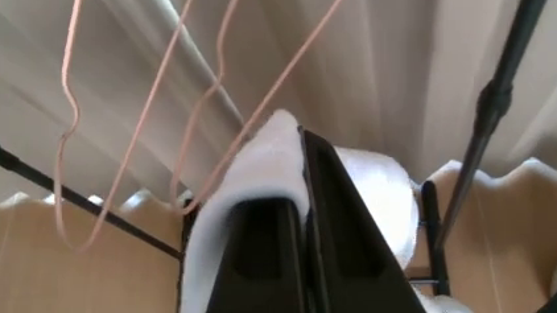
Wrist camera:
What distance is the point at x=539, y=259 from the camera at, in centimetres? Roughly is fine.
Approximately 117 centimetres.

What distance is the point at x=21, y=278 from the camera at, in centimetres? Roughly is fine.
Approximately 154 centimetres.

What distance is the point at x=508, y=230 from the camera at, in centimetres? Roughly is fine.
Approximately 122 centimetres.

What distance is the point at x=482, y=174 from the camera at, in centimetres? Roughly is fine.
Approximately 130 centimetres.

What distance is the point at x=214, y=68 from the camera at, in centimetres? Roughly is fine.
Approximately 81 centimetres.

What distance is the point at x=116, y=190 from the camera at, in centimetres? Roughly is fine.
Approximately 145 centimetres.

